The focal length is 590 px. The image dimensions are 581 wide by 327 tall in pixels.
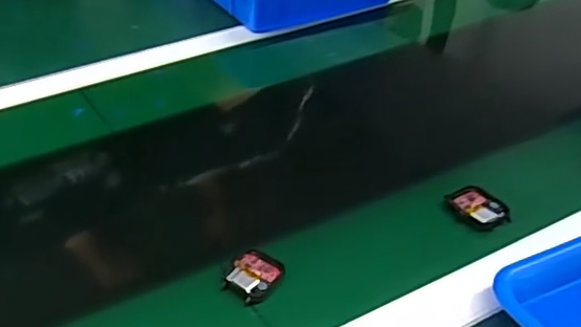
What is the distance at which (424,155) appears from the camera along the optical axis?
142.0cm

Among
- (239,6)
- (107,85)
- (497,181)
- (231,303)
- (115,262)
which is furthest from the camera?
(115,262)

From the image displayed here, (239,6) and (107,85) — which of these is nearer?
(107,85)

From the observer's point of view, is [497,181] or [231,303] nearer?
[231,303]

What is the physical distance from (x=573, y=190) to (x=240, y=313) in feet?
1.09

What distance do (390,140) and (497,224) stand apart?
91.5cm

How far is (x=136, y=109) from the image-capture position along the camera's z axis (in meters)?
0.63

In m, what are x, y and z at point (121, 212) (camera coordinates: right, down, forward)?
(-0.352, 0.101, 1.187)

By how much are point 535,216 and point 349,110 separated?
36.47 inches

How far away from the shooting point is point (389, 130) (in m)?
1.44

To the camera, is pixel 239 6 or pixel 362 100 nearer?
pixel 239 6

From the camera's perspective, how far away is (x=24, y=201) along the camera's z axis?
0.99 metres

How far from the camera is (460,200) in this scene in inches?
21.87

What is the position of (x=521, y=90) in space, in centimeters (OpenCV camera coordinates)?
(44.0, -14.0, 132.3)

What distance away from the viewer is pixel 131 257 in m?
1.26

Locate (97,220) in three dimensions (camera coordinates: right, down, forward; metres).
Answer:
(-0.387, 0.114, 1.136)

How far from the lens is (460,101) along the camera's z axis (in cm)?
136.0

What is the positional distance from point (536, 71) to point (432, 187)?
834mm

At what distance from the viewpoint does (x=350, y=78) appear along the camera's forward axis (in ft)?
4.74

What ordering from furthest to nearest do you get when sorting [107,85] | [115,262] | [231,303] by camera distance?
[115,262] → [107,85] → [231,303]

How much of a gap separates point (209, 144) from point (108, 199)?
13.98 inches

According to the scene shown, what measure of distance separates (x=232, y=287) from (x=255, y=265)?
28mm

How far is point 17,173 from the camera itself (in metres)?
0.97
